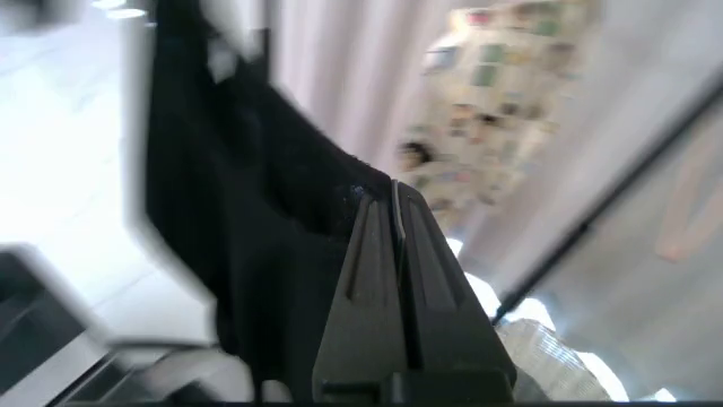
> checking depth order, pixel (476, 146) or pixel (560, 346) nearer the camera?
Pixel (476, 146).
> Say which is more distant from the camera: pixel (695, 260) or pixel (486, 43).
Pixel (695, 260).
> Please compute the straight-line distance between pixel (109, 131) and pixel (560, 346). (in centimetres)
175 cm.
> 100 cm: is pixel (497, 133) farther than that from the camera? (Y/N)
N.
